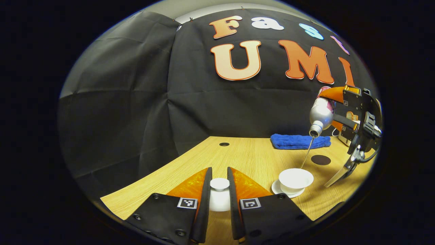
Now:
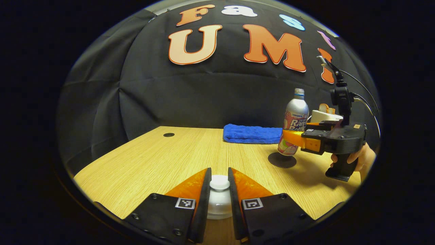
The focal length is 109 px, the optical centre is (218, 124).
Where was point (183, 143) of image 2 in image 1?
[242, 151]
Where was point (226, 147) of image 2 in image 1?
[278, 153]
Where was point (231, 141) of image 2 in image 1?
[281, 148]
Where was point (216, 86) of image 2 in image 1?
[264, 101]
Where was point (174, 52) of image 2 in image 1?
[221, 67]
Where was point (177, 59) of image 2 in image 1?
[226, 74]
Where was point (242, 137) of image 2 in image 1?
[289, 144]
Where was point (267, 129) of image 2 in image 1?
[306, 137]
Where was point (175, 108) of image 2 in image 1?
[227, 120]
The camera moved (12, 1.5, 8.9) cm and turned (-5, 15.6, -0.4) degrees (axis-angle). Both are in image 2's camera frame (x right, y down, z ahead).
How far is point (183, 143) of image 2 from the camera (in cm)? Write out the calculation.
Same point in image 1: (242, 151)
Lens distortion: too large to triangulate
Depth by eye: about 42.5 cm
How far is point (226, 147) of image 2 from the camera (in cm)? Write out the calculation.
Same point in image 1: (278, 153)
Lens distortion: too large to triangulate
Depth by eye: about 40.4 cm
